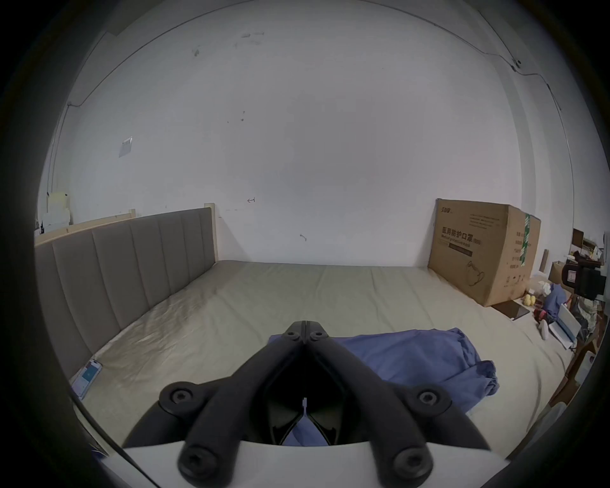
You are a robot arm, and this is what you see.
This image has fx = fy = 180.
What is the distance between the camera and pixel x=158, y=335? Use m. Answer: roughly 0.390m
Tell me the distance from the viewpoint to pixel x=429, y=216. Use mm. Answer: roughly 1048mm
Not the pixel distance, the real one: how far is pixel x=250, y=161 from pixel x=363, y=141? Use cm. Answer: roughly 70.3cm
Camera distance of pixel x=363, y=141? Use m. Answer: roughly 0.952m
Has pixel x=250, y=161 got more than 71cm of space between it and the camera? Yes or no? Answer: yes
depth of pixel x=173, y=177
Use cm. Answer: roughly 101.6cm
